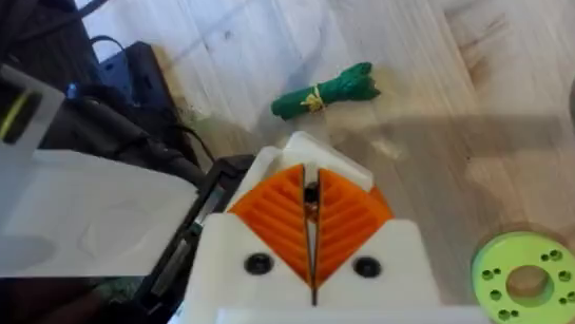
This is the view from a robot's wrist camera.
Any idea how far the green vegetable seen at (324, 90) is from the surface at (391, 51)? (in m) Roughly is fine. 0.07 m
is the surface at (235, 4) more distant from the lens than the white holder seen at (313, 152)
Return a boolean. true
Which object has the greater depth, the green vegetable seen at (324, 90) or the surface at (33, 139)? the green vegetable seen at (324, 90)
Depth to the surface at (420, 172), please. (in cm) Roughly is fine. 36 cm
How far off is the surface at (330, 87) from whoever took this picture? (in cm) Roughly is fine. 36 cm
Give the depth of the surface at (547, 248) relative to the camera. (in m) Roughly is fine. 0.31 m
